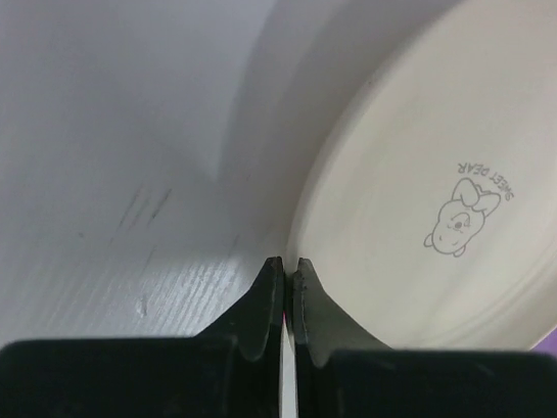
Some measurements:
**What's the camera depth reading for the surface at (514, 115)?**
16.5 cm

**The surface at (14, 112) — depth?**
10.9 cm

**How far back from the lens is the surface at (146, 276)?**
14.1 cm

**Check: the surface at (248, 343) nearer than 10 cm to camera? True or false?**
True

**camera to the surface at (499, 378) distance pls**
3.1 cm

